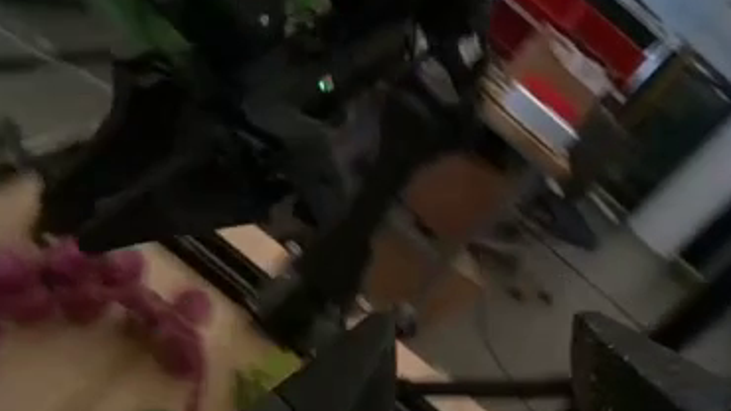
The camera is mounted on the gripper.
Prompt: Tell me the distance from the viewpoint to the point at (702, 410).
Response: 6.6 cm

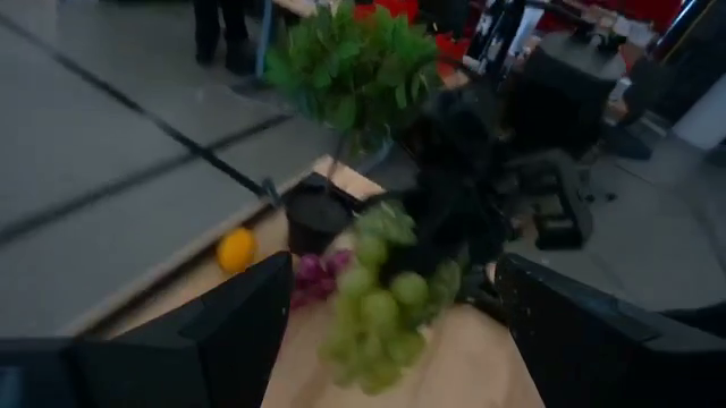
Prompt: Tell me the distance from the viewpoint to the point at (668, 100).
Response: 466.5 cm

